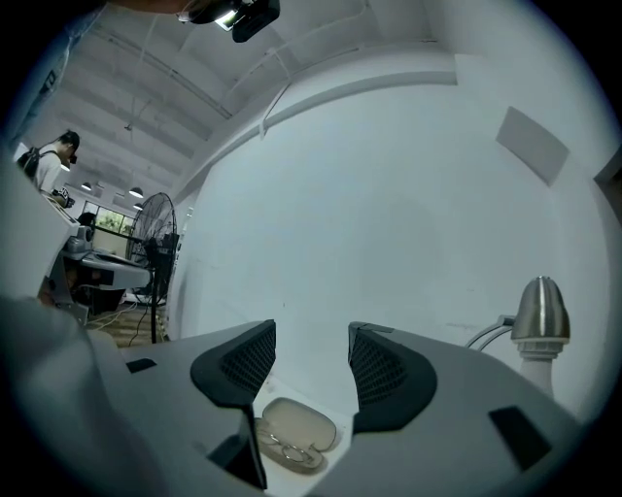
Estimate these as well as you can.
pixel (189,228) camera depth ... 121.5 centimeters
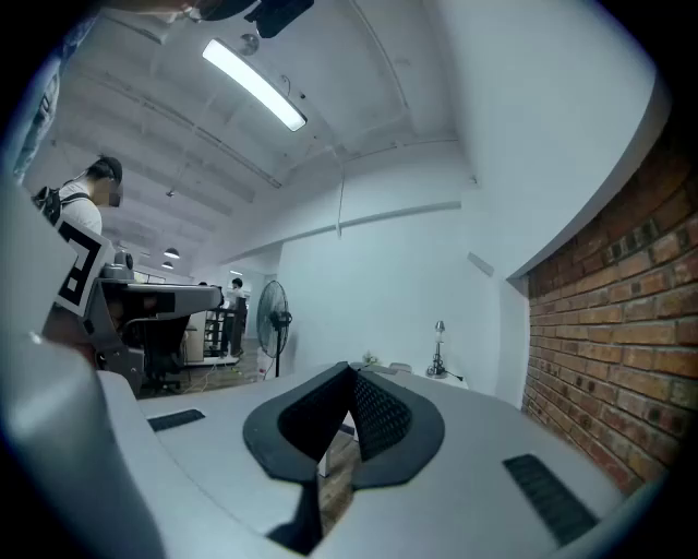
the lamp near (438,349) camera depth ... 97.6 centimeters
